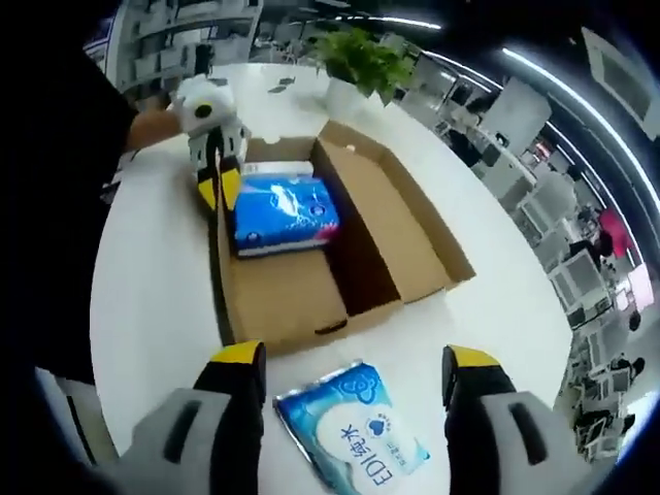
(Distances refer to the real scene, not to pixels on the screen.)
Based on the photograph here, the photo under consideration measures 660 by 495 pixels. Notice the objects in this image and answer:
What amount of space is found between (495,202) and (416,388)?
0.775m

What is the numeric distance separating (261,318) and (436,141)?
39.80 inches

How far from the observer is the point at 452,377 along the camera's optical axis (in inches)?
3.16

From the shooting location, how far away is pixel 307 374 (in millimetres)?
208

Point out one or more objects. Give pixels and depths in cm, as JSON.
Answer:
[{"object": "shoe box", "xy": [309, 259], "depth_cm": 29.2}]

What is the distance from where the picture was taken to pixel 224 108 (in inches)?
7.60

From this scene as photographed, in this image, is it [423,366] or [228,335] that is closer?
[228,335]

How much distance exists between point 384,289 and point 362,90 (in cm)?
64.1

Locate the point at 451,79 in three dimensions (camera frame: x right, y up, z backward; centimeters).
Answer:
(223.6, 366.0, -311.6)

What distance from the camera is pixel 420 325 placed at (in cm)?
28.8

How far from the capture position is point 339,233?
0.277m

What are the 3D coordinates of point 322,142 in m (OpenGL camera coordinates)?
(-0.037, 0.172, -0.310)

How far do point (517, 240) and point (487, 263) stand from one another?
12.33 inches

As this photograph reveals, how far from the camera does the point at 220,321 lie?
20.9 centimetres

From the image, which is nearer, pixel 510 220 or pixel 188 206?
pixel 188 206

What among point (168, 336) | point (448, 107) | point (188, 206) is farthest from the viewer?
point (448, 107)

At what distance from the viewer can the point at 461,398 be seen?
0.209ft

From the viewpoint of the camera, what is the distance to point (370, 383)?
0.560ft
